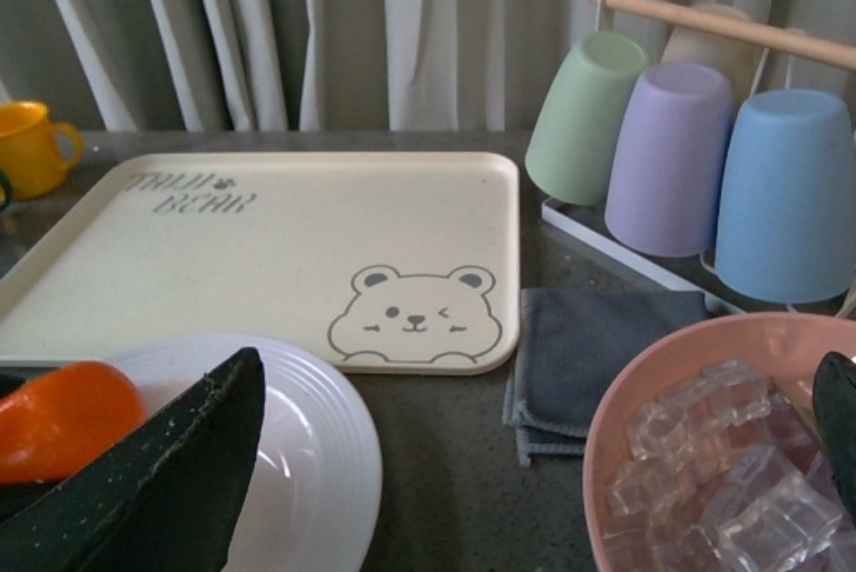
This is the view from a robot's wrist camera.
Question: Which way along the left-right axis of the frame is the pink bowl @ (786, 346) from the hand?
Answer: right

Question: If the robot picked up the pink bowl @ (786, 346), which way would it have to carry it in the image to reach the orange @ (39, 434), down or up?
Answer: down

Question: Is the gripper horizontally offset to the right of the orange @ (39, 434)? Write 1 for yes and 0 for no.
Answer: 1

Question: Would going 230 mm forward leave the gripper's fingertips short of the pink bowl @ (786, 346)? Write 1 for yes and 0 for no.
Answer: 0

